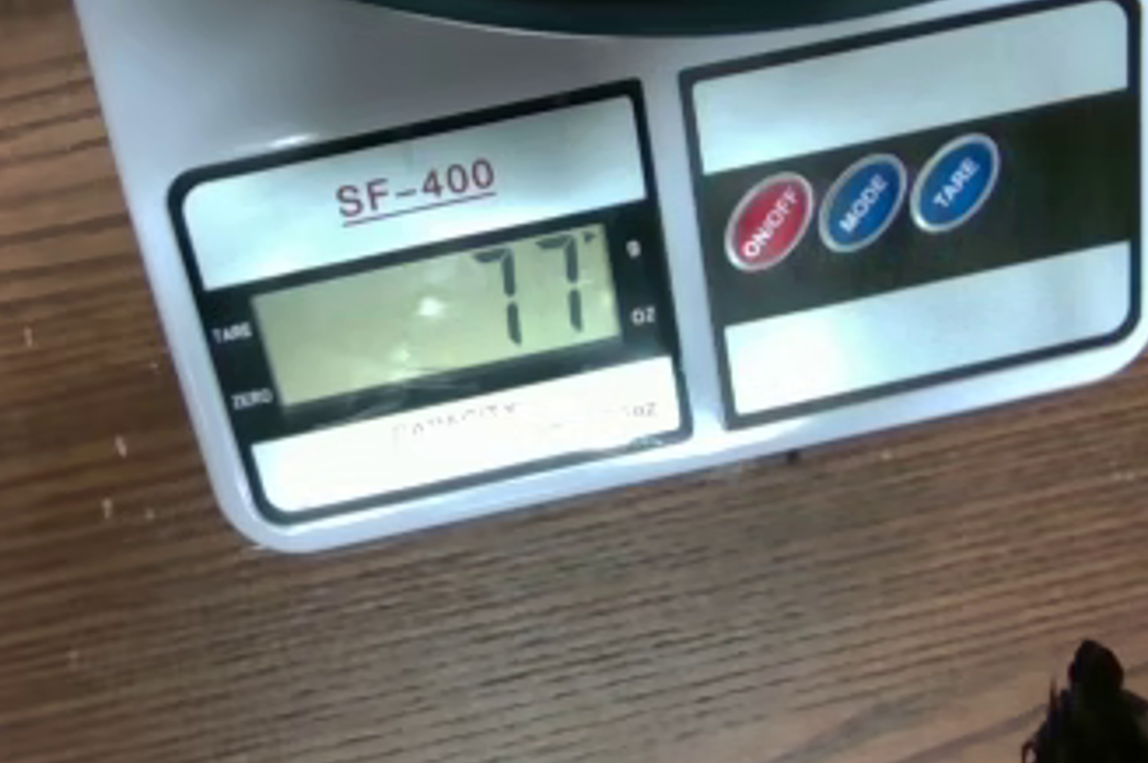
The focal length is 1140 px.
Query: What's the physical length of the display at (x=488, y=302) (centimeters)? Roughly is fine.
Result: 5 centimeters
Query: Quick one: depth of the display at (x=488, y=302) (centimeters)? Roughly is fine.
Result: 17 centimeters
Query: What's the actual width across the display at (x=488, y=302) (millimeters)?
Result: 17 millimeters
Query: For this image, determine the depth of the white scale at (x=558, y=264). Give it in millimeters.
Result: 170 millimeters
